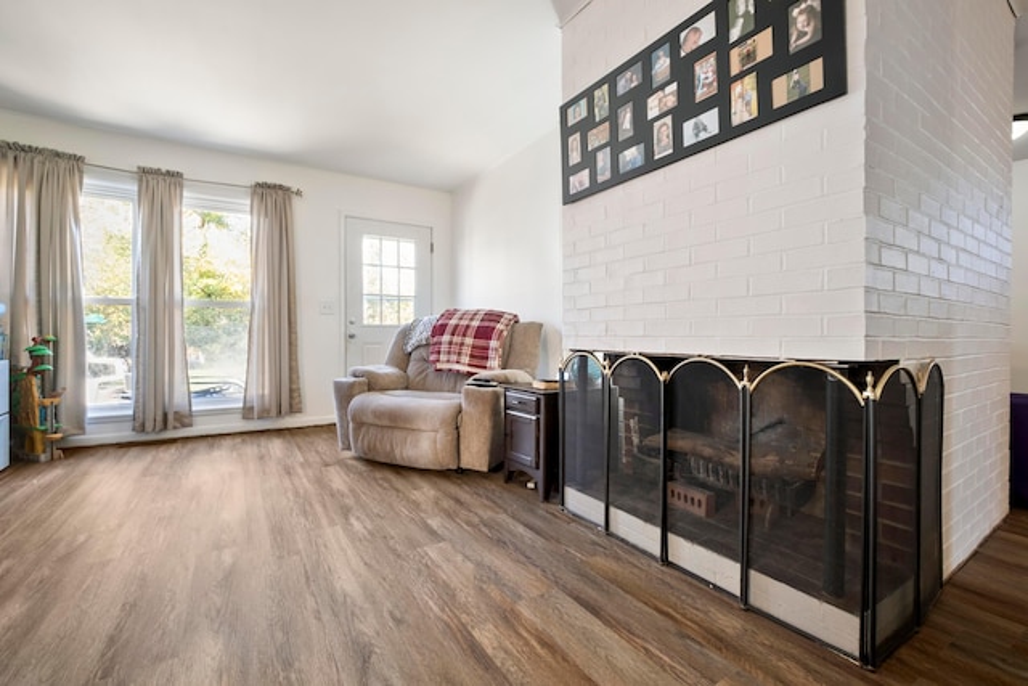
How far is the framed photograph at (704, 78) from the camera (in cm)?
152.8
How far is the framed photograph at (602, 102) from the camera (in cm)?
196.4
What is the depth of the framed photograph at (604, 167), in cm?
196.5
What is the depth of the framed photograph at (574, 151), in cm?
213.9
